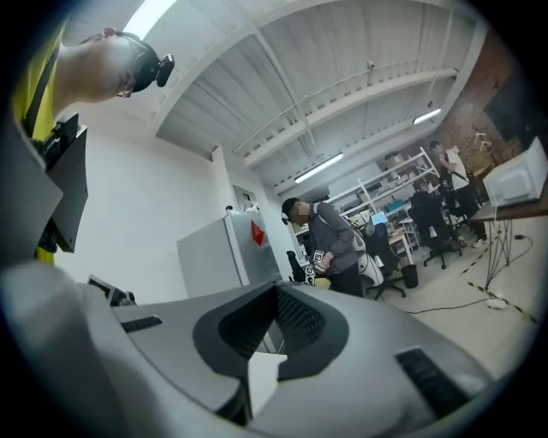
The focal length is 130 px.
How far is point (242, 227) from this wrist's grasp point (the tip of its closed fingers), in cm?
70.9

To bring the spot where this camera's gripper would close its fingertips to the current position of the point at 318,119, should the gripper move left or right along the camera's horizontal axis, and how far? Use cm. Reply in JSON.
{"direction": "right", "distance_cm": 66.0}

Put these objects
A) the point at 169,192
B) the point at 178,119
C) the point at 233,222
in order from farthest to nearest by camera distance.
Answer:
the point at 178,119 → the point at 169,192 → the point at 233,222

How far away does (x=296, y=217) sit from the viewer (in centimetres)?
119.9

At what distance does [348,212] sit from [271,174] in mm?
1969

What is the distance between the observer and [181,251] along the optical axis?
82.2cm

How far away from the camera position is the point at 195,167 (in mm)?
1459

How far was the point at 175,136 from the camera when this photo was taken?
4.335 ft

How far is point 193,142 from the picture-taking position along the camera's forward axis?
154.5cm

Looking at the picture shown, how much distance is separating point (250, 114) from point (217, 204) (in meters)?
1.30

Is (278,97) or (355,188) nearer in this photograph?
(278,97)

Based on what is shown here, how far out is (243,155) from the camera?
86.16 inches

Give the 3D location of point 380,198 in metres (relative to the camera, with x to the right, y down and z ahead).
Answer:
(2.300, -0.385, 2.356)

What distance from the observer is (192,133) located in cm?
141.7

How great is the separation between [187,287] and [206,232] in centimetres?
44.8

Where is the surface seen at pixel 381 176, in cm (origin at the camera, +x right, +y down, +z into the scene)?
(240.4, -88.1, 238.1)

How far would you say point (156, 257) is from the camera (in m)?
0.73

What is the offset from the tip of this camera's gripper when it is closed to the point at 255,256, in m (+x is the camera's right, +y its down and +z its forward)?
(-0.111, 0.199, 0.678)

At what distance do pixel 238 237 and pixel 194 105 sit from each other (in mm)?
1621

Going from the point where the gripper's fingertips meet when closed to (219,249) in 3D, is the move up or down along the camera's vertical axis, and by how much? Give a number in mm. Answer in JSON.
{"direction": "down", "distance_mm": 142}

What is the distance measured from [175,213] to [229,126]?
1.36 metres

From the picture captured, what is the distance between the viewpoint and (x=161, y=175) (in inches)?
39.64

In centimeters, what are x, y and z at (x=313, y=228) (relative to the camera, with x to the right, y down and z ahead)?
(36.2, 12.1, 116.7)

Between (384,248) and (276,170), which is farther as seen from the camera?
(276,170)

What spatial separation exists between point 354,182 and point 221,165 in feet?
11.72

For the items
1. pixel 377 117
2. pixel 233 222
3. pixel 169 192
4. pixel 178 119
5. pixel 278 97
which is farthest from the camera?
pixel 377 117

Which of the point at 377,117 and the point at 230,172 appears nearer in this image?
the point at 230,172
